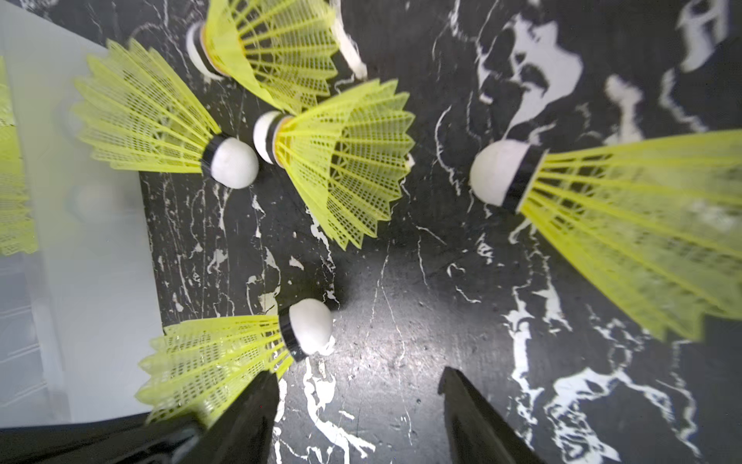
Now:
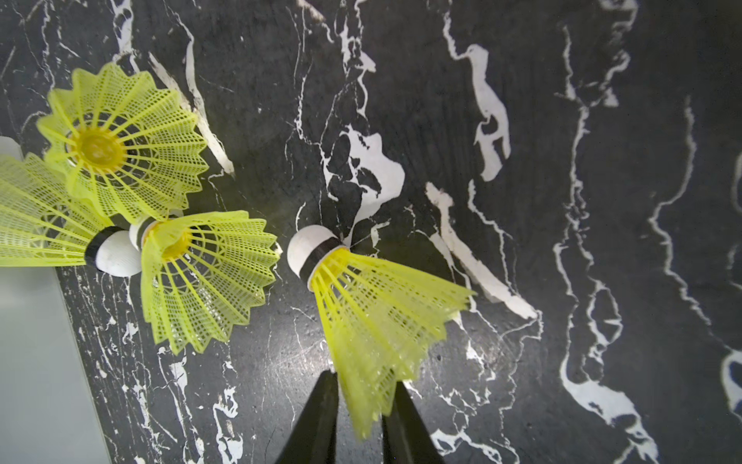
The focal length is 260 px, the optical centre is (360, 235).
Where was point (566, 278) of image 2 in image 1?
out of view
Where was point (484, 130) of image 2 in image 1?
[693, 11]
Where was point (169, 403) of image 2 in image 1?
hidden
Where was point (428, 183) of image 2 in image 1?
[611, 77]
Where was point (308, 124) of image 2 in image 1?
[465, 17]
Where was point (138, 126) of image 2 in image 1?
[269, 24]
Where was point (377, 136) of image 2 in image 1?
[552, 25]
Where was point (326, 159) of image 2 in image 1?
[483, 56]
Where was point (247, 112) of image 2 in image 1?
[392, 8]
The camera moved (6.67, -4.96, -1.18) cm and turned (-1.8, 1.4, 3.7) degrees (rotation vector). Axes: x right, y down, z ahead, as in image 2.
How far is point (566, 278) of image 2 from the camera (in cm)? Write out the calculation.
Same point in image 1: out of view, so can't triangulate
Depth: about 11.3 cm
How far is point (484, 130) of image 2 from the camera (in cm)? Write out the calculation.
Same point in image 1: (693, 11)
Lens distortion: small, but non-square pixels can throw off triangulation
Depth: about 11.2 cm
